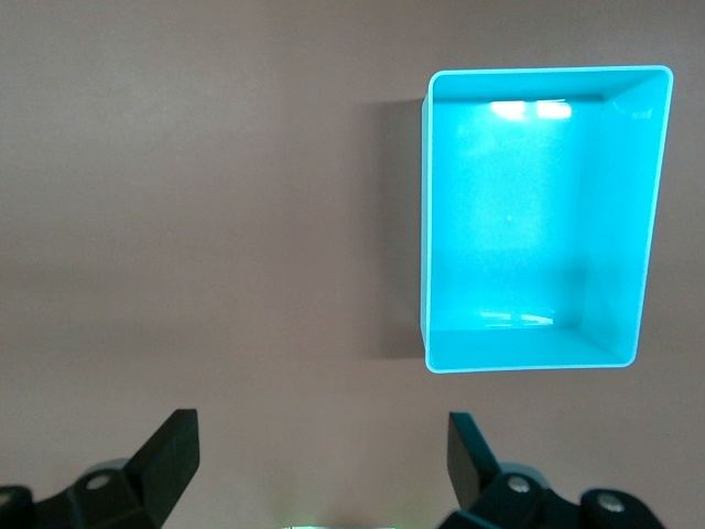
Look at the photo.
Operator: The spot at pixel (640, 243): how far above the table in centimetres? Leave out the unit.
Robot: 9.1
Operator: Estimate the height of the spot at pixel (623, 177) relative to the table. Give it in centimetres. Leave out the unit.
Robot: 5.2
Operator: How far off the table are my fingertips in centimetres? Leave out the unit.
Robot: 39.9
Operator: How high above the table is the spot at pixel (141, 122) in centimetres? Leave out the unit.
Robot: 0.0
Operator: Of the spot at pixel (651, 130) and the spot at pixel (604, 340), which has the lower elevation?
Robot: spot at pixel (604, 340)
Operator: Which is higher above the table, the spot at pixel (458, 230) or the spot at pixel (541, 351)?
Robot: spot at pixel (541, 351)
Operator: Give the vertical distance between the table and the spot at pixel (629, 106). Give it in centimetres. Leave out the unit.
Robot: 4.8
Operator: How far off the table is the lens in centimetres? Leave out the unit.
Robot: 54.6
